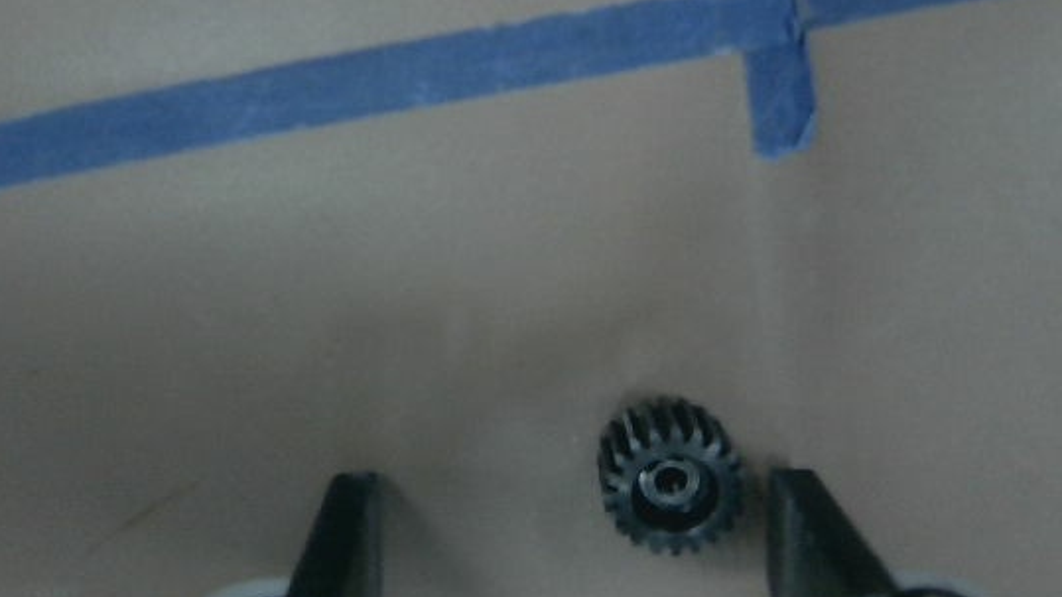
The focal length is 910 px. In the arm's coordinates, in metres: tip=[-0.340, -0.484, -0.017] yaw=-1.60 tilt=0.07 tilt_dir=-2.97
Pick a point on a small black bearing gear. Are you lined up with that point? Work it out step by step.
Small black bearing gear: at (672, 475)
Where the gripper would land: (570, 512)
Error right in the picture ≈ 0.015 m
Error up in the picture ≈ 0.015 m
Picture right, in the arm's axes = (cos(yaw), sin(yaw)) = (cos(-1.60), sin(-1.60)) = (-0.029, -1.000)
Picture up, in the arm's axes = (-sin(yaw), cos(yaw)) = (1.000, -0.029)
Move = error right · picture right + error up · picture up = 0.015 · (-0.029, -1.000) + 0.015 · (1.000, -0.029) = (0.015, -0.015) m
Target = tip + move = (-0.340, -0.484) + (0.015, -0.015) = (-0.325, -0.499) m
Length of the move = √(0.015² + (-0.015)²) = 0.021 m
Lined up (within 0.02 m)? 0.021 ≥ 0.02, so no
